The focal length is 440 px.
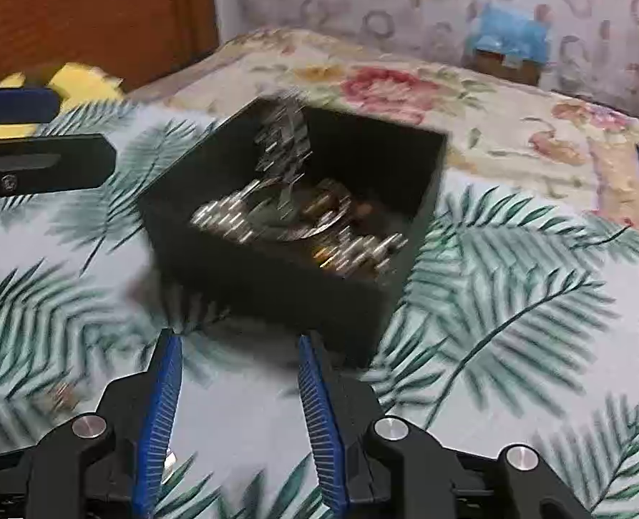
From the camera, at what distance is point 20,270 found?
23.6 centimetres

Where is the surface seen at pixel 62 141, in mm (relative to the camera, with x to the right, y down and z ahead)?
(-78, -36, 115)

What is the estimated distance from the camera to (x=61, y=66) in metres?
0.632

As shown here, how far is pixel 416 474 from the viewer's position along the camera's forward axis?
7.2 cm

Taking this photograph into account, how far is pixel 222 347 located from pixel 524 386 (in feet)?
0.483

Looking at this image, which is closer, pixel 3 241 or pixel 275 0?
pixel 3 241

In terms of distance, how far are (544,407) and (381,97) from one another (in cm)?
102.1

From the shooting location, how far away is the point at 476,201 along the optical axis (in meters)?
0.284

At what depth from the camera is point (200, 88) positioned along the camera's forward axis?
39.23 inches

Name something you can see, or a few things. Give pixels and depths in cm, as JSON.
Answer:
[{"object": "palm-leaf cloth", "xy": [564, 326], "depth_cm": 21.2}, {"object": "silver hair clip", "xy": [282, 144], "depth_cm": 27.8}, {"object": "black open box", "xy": [307, 272], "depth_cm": 17.0}]

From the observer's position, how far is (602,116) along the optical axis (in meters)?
1.057

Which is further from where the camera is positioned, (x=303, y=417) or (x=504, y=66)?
(x=504, y=66)

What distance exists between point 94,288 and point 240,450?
0.426 feet

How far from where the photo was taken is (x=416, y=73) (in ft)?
3.893

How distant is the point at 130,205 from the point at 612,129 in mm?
1260

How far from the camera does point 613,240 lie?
25.6cm

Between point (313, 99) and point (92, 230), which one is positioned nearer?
point (92, 230)

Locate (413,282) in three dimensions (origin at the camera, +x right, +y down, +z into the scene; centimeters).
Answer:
(5.1, 1.2, 23.6)
